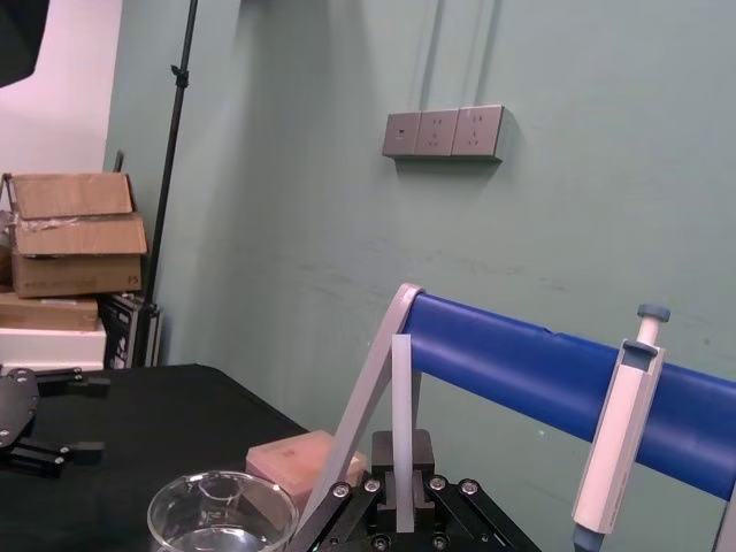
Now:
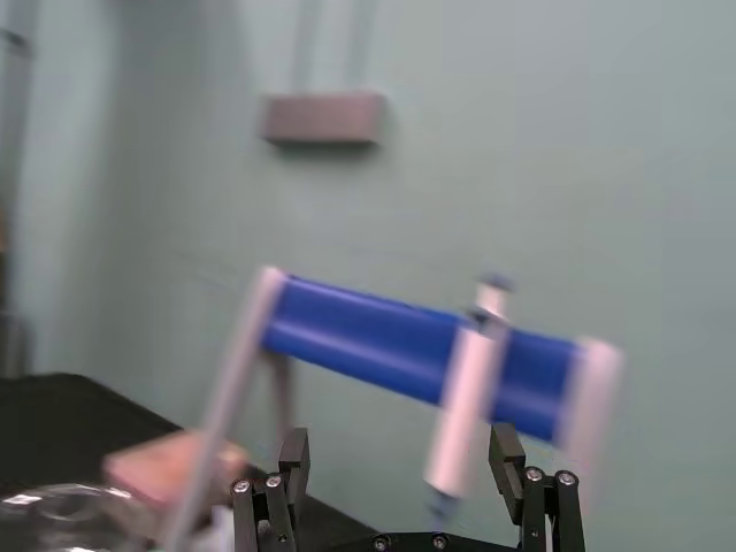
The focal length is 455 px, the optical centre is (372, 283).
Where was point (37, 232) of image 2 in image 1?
[178, 238]
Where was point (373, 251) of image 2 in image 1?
[491, 267]
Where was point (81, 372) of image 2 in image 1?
[207, 364]
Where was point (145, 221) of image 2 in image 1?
[270, 230]
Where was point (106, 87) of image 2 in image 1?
[242, 109]
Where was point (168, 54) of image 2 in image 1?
[298, 77]
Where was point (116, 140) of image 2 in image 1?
[248, 156]
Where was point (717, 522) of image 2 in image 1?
out of view
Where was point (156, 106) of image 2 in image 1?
[285, 125]
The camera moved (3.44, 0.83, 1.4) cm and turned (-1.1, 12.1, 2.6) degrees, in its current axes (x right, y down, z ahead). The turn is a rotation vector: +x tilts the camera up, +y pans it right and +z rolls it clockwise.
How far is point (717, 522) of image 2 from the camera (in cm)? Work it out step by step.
Same point in image 1: out of view, so can't triangulate
Depth: about 54.8 cm
